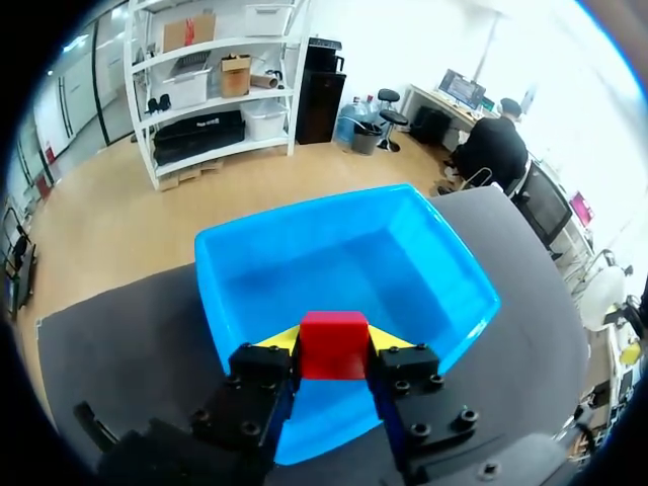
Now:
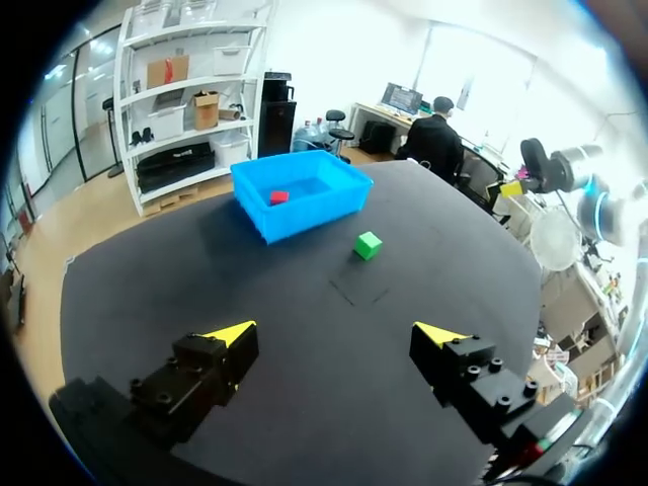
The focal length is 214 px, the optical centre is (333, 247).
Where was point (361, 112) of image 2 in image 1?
[416, 96]
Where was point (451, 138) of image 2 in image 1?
[519, 148]
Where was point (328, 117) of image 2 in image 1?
[380, 97]
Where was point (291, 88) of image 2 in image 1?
[340, 59]
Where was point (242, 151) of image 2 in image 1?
[278, 124]
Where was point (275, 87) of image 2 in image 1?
[322, 56]
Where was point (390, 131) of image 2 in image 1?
[445, 121]
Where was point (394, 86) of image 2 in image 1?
[454, 74]
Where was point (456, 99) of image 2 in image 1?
[519, 102]
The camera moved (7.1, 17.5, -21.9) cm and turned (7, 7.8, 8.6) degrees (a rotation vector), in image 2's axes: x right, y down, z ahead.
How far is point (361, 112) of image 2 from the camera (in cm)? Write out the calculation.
Match in image 1: (416, 96)
Lens distortion: too large to triangulate
Estimated depth ~ 248.1 cm
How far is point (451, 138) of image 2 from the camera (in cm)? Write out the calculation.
Match in image 1: (519, 148)
Lens distortion: too large to triangulate
Estimated depth ~ 143.9 cm
